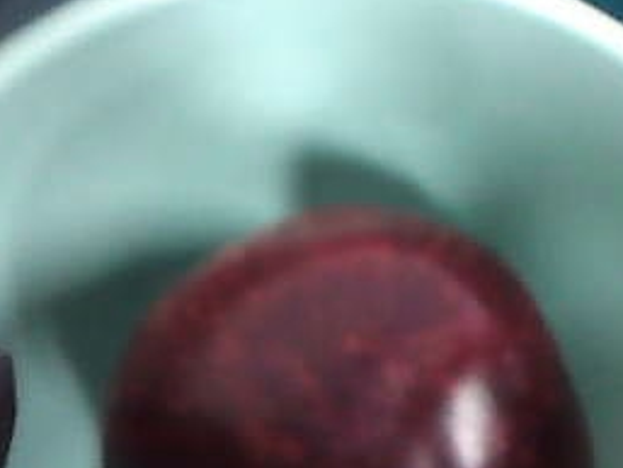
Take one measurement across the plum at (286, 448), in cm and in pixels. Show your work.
Real size ~ 5.6 cm
Edge pixels: (107, 448), (590, 448)
Size in the image = 590 - 107 = 483 px
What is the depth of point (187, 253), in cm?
17.1
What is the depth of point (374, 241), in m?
0.13
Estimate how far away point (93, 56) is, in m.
0.13
